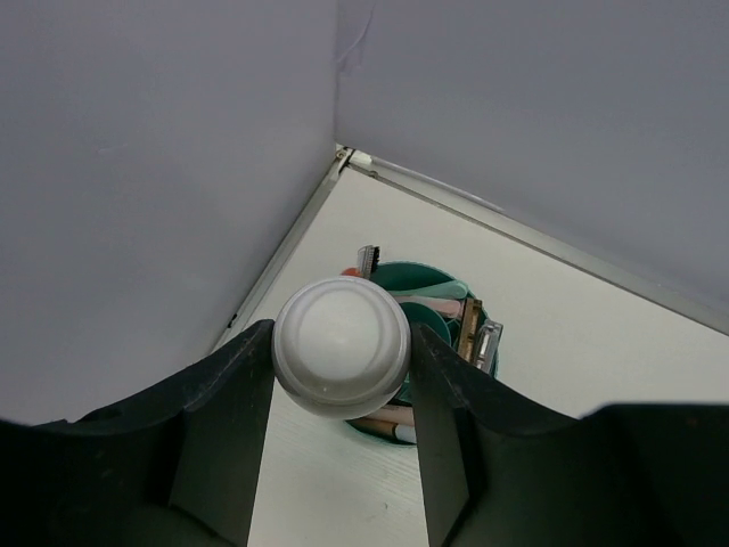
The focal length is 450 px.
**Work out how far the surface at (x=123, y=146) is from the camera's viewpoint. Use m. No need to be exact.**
Approx. 0.25 meters

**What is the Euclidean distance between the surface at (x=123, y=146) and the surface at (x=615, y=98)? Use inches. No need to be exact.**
Approx. 14 inches

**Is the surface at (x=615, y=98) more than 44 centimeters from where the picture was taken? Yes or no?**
No

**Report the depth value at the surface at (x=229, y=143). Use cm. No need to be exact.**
Approx. 34 centimeters

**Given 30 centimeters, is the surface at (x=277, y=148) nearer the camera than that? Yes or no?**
No

